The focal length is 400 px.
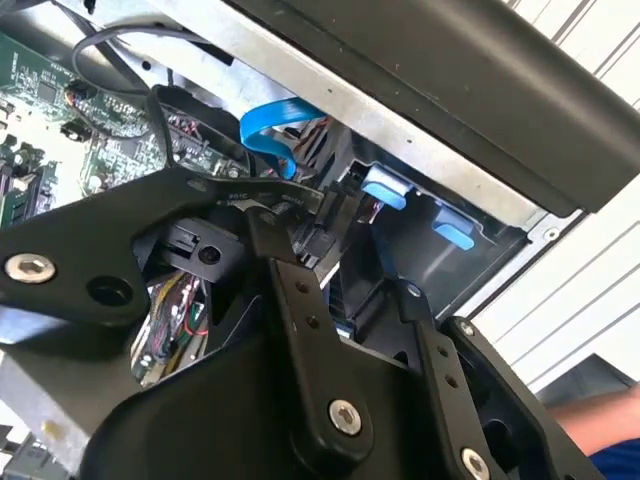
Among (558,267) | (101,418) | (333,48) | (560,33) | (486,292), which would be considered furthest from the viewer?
(558,267)

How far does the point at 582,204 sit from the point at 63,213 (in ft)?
0.47

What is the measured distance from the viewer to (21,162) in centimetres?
28.6

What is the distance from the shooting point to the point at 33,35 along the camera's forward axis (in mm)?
252

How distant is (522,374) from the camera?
1.390ft

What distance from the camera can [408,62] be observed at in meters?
0.11

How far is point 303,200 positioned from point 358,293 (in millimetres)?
36

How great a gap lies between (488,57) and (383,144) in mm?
36

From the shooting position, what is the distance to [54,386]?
0.06 metres

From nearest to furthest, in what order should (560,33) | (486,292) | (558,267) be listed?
(486,292), (560,33), (558,267)

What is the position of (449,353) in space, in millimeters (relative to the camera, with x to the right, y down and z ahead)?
(32, 28, 96)

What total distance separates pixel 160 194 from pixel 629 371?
0.71 meters

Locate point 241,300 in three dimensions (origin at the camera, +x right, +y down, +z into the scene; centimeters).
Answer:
(-1.9, 1.6, 10.0)

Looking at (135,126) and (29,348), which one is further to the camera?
(135,126)

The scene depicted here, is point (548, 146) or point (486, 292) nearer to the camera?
point (548, 146)

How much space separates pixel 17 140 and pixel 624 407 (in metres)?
0.78

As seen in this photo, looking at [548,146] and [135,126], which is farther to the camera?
[135,126]

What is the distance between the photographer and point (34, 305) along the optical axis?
0.198 ft

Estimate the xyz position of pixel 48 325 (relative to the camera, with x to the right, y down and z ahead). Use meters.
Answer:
(-0.042, 0.014, 0.061)

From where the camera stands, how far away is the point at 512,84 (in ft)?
0.36

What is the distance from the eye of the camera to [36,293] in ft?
0.20

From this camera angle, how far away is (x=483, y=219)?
14.7 centimetres

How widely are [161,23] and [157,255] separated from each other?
0.388 feet
